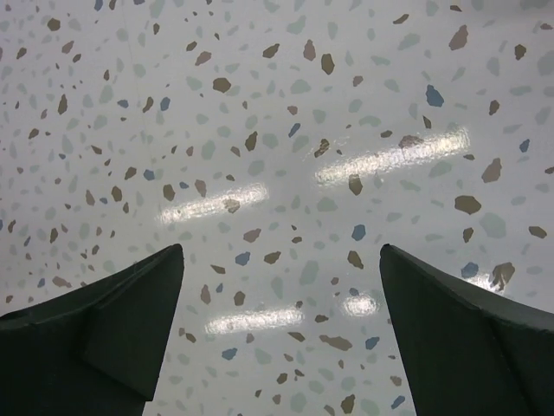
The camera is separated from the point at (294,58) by 33.5 cm.
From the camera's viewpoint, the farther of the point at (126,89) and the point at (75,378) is the point at (126,89).
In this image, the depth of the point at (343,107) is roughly 32.3 cm.
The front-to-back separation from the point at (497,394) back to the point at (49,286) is 35.9 cm.
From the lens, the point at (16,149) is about 44.1 cm away.
